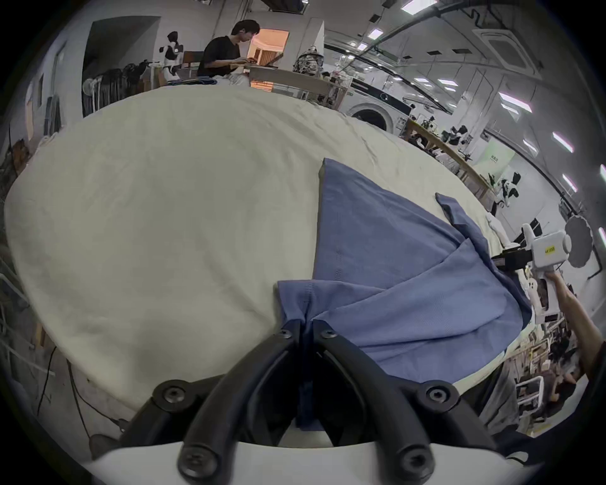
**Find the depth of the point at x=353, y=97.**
112.1 cm

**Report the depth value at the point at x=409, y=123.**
121.4 cm

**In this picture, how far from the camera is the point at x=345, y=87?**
107.8 cm

